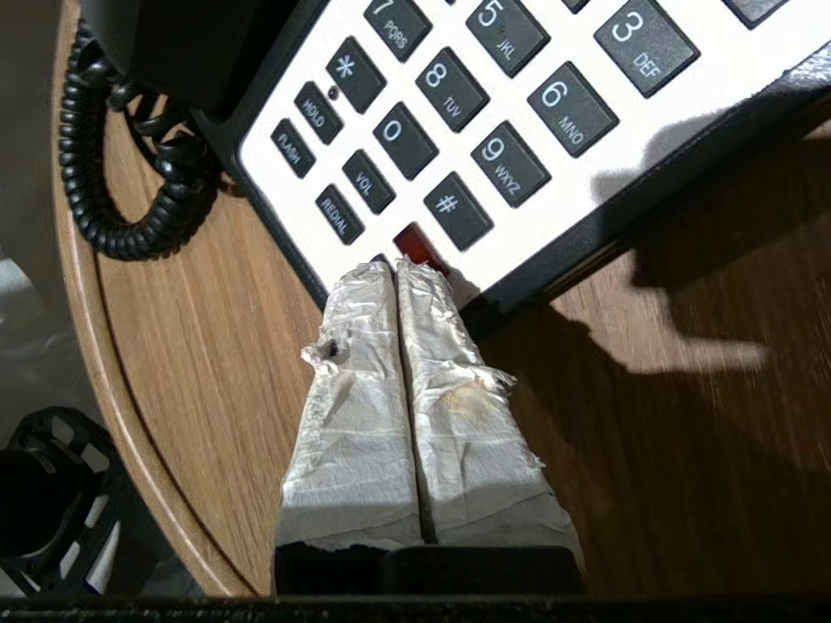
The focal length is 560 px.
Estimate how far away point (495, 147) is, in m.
0.11
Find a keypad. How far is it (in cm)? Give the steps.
Position in the image: (451, 89)
Endpoints: (430, 63), (473, 116)
Apparent size = √((473 − 430)² + (116 − 63)²) = 68 px
Physical size ≈ 1.4 cm
Depth = focal length × physical size ÷ apparent size = 560 × 1.4 ÷ 68 = 11.5 cm
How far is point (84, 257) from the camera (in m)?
0.25
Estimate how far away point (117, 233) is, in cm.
22.1
